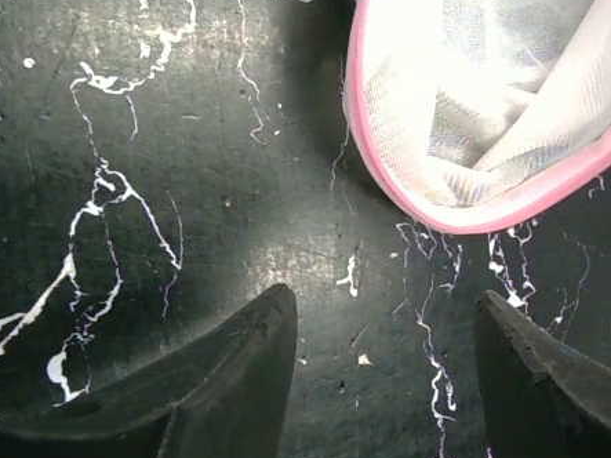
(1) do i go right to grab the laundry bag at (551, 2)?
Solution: Yes.
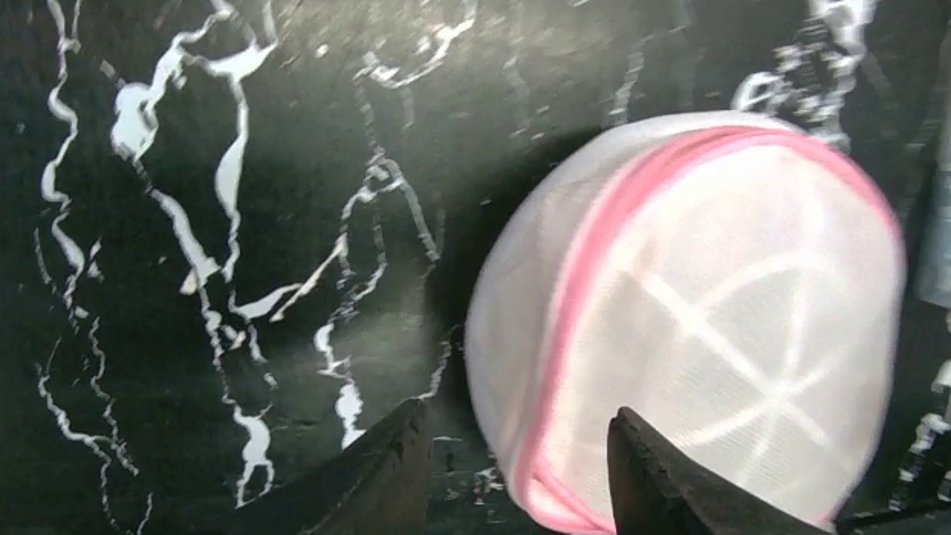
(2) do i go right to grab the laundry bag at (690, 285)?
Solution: Yes.
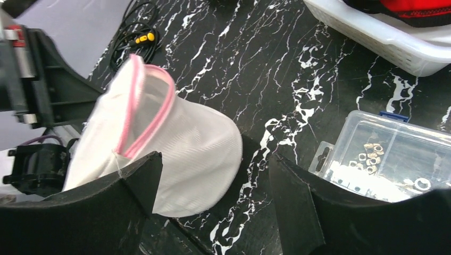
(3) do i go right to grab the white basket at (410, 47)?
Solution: Yes.
